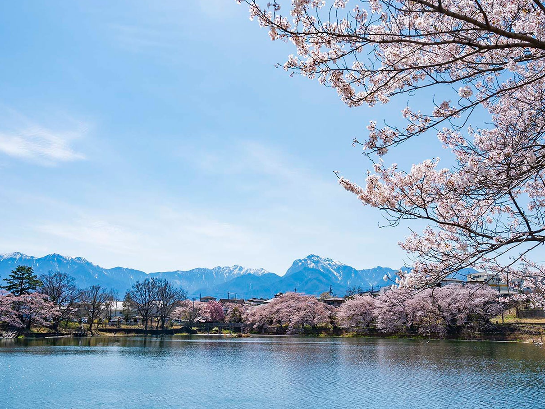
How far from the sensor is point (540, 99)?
4.99 meters

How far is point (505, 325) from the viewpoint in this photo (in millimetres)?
37700

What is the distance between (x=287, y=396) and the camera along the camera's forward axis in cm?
1254

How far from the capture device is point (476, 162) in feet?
14.1

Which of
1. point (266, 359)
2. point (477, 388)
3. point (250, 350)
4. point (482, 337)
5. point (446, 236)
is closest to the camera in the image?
point (446, 236)

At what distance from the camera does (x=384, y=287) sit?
55.2 meters

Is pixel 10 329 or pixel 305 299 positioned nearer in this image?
pixel 10 329

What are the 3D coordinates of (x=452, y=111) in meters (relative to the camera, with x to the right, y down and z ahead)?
(2.50, -1.30, 5.18)

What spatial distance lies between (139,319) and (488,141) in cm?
6647

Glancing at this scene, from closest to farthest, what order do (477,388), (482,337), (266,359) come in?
(477,388)
(266,359)
(482,337)

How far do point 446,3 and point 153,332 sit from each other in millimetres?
53197

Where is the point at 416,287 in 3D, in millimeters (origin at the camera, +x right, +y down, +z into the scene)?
(2077, 1195, 5452)

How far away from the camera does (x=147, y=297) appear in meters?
55.1

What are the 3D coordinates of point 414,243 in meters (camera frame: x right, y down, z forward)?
(2.46, 0.67, 6.50)

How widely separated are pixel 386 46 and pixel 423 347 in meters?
28.4

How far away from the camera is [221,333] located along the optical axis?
55258mm

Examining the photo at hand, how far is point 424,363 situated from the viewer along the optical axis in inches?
764

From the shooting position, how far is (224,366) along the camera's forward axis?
759 inches

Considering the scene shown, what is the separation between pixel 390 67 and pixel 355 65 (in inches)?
17.1

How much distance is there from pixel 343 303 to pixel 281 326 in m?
9.37

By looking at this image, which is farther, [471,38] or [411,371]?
[411,371]

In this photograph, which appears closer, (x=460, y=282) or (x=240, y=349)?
(x=460, y=282)

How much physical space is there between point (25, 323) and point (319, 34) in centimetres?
4867
